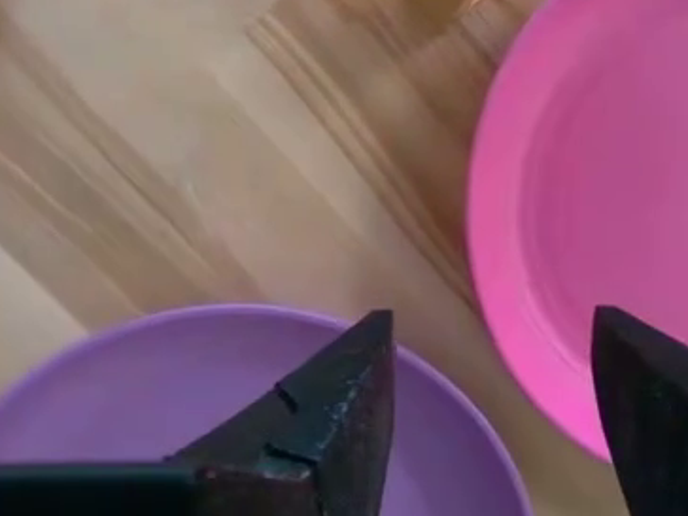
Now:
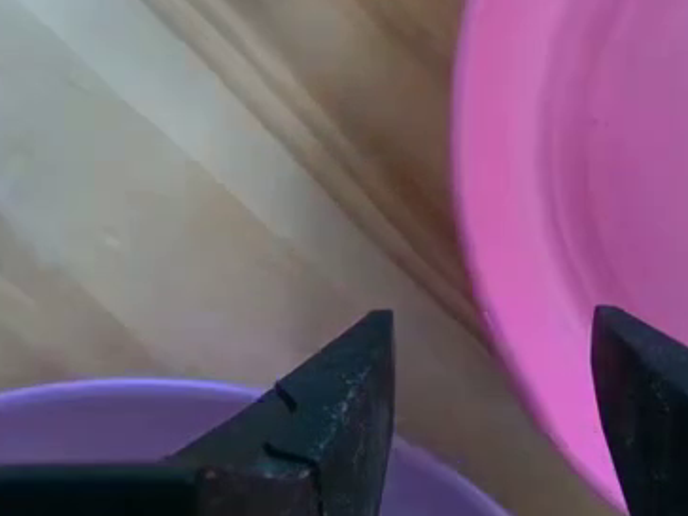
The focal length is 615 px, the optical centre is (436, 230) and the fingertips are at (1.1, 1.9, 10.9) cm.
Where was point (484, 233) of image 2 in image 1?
[482, 248]
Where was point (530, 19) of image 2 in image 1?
[521, 114]
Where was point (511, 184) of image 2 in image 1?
[499, 214]
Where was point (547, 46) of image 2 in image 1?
[530, 130]
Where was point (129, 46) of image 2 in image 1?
[274, 106]
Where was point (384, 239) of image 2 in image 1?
[416, 238]
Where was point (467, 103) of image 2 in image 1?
[478, 164]
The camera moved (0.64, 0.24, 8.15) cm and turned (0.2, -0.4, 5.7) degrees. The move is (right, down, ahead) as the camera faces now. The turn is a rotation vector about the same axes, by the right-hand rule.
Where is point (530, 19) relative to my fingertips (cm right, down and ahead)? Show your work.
In image 1: (521, 114)
Lens distortion: small
Without the rotation = (521, 114) rotated by (-0.2, 0.4, -5.7) degrees = (513, 108)
Shift in y = 108 − 19 = 89 px
Pixels from centre = 108 − 230 = -122 px
Depth = (focal length × move down − pixels from centre × move ahead) ÷ shift = (615 × 0.24 − (-122) × 8.15) ÷ 89 = (147.6 − (-994.3)) ÷ 89 = 1141.9 ÷ 89 = 12.8 cm
Right of the camera = (x − centre x) × depth ÷ focal length = (530 − 436) × 12.8 ÷ 615 = 2.0 cm
Down from the camera = (y − centre y) × depth ÷ focal length = (19 − 230) × 12.8 ÷ 615 = -4.4 cm
Offset = (right, down, depth) − fingertips = (2.0, -4.4, 12.8) − (1.1, 1.9, 10.9) = (0.9, -6.3, 1.9) cm
Between the fingers? no
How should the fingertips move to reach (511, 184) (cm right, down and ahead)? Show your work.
In image 1: (499, 214)
Lens distortion: small
Without the rotation = (499, 214) rotated by (-0.2, 0.4, -5.7) degrees = (502, 210)
Shift in y = 210 − 184 = 26 px
Pixels from centre = 210 − 230 = -20 px
Depth = (focal length × move down − pixels from centre × move ahead) ÷ shift = (615 × 0.24 − (-20) × 8.15) ÷ 26 = (147.6 − (-163)) ÷ 26 = 310.6 ÷ 26 = 11.9 cm
Right of the camera = (x − centre x) × depth ÷ focal length = (511 − 436) × 11.9 ÷ 615 = 1.5 cm
Down from the camera = (y − centre y) × depth ÷ focal length = (184 − 230) × 11.9 ÷ 615 = -0.9 cm
Offset = (right, down, depth) − fingertips = (1.5, -0.9, 11.9) − (1.1, 1.9, 10.9) = (0.4, -2.8, 1.0) cm
Between the fingers? no
